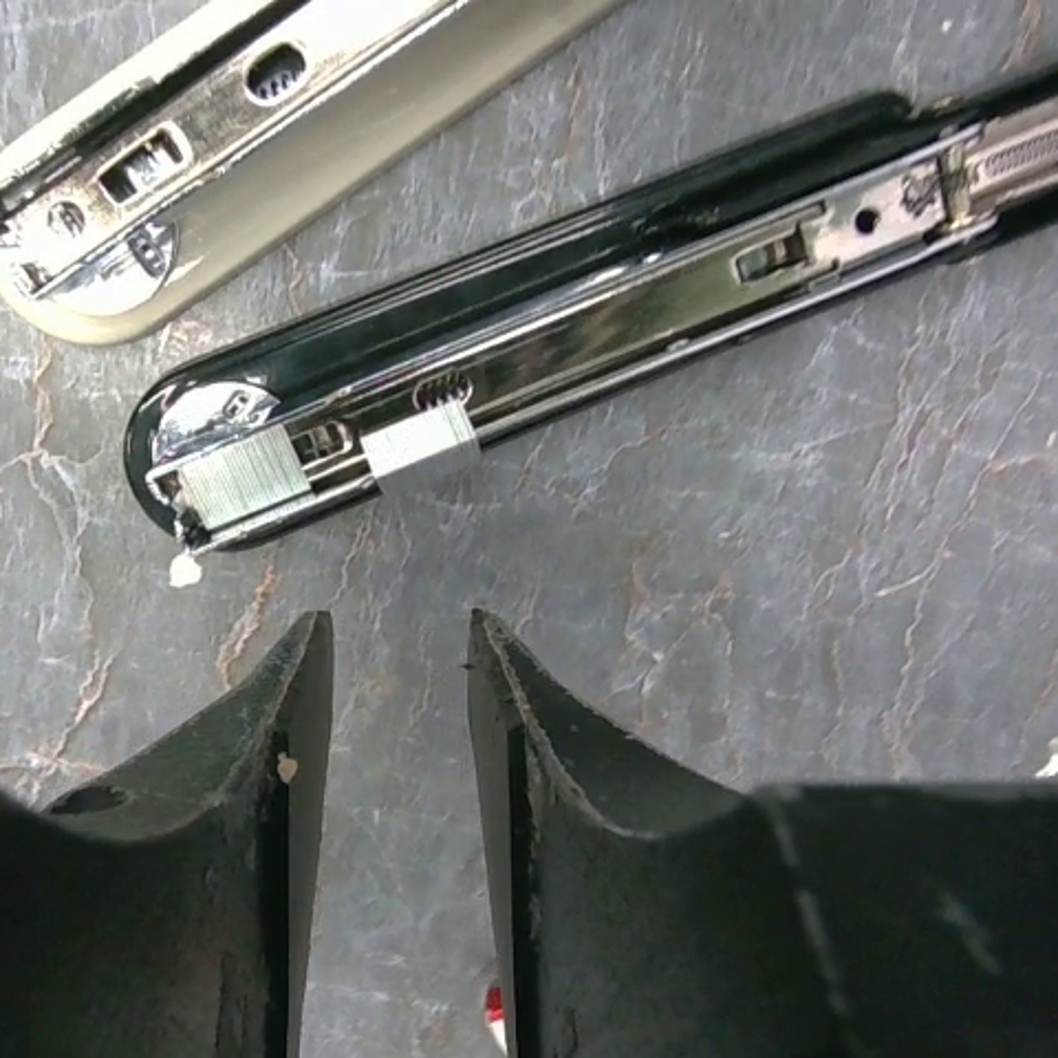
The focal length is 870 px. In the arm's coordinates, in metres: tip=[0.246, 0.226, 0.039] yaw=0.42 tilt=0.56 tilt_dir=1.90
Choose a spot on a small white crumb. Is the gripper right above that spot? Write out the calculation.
Small white crumb: pixel (1054, 765)
Going straight down, the gripper lands at: (389, 573)
Gap right in the picture ≈ 0.155 m
Gap up in the picture ≈ -0.052 m
Picture right, in the arm's axes = (cos(yaw), sin(yaw)) = (cos(0.42), sin(0.42)) = (0.913, 0.408)
Picture up, in the arm's axes = (-sin(yaw), cos(yaw)) = (-0.408, 0.913)
Move = gap right × picture right + gap up × picture up = 0.155 × (0.913, 0.408) + (-0.052) × (-0.408, 0.913) = (0.163, 0.016) m
Target = tip + move = (0.246, 0.226) + (0.163, 0.016) = (0.409, 0.242) m
Length of the move = √(0.163² + 0.016²) = 0.164 m
Lined up (within 0.02 m)? 0.164 ≥ 0.02, so no
